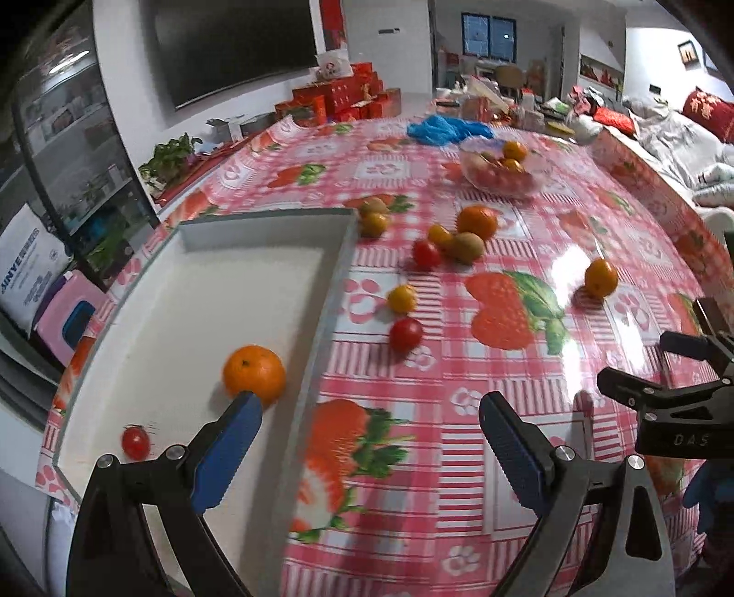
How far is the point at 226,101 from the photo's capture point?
1.46 metres

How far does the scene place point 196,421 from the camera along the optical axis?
0.15 metres

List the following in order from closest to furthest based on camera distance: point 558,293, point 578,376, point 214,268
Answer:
point 578,376, point 558,293, point 214,268

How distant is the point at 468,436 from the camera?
0.14 m

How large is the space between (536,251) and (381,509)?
252 millimetres

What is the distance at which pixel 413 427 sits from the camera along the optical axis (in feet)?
0.50

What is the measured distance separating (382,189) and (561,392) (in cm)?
29.0

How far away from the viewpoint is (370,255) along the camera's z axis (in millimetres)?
248

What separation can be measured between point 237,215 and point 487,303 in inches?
9.76

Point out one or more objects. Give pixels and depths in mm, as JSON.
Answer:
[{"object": "large orange", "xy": [477, 222], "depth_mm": 227}, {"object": "kiwi", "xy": [468, 247], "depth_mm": 218}, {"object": "red tomato", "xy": [406, 334], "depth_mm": 172}, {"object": "tray", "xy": [337, 271], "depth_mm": 193}, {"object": "yellow fruit", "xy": [402, 299], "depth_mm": 193}]

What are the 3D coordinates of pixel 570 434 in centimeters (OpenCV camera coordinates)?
(12.5, 7.5, 13.3)

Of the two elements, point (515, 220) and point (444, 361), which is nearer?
point (444, 361)

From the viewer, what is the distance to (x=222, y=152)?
1413 mm

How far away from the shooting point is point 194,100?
1123 millimetres

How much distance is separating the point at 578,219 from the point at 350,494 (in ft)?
1.23

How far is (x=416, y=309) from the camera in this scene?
8.04 inches

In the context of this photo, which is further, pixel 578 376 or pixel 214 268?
pixel 214 268

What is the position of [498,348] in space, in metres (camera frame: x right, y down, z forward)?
(0.087, 0.023, 0.178)
